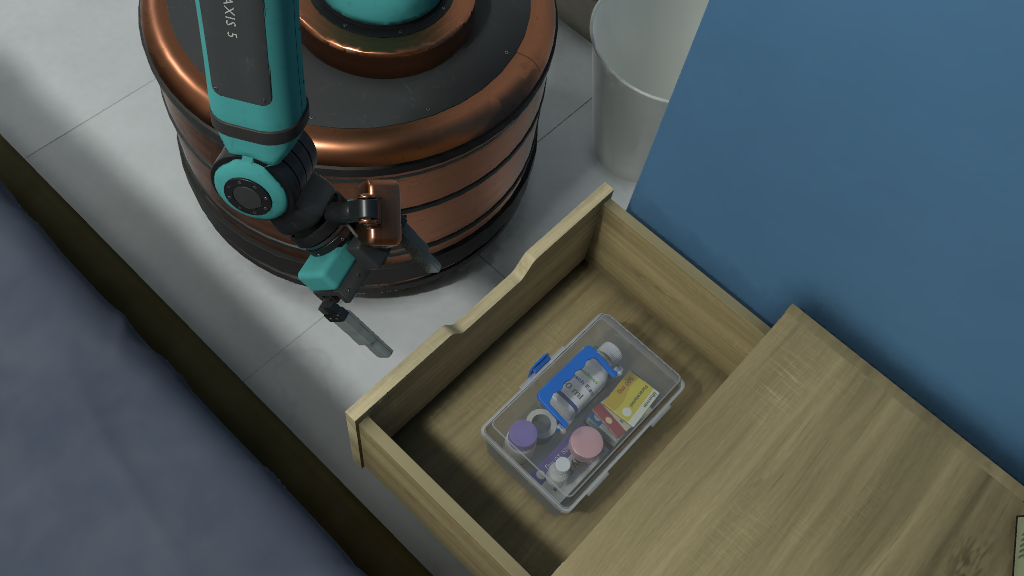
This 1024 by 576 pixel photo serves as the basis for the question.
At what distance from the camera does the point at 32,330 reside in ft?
3.09

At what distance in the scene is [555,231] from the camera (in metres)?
1.10

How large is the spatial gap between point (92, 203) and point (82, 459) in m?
0.81

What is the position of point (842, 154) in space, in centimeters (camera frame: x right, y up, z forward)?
(33.6, 13.6, 90.6)

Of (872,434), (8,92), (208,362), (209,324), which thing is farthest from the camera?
(8,92)

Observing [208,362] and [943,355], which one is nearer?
[943,355]

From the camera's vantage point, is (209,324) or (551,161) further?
(551,161)

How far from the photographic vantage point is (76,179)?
5.179 feet

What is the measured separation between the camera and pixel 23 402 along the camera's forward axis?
90.7 cm

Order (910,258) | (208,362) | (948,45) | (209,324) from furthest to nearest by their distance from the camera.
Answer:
(209,324), (208,362), (910,258), (948,45)

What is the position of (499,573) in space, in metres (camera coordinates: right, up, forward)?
(-0.013, -0.304, 0.950)

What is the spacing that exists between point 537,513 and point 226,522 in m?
0.38

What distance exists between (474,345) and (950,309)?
1.789ft

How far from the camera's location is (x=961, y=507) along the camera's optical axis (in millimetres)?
963

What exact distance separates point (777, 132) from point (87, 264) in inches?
35.06

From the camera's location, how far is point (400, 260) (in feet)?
4.58

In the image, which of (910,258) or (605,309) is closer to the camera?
(910,258)

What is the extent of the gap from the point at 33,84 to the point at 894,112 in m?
1.52

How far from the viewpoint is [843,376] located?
1024mm

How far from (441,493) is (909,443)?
1.712ft

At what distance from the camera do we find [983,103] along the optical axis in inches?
30.02

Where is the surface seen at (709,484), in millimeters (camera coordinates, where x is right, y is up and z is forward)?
(210, -209, 945)

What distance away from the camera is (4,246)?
985 millimetres
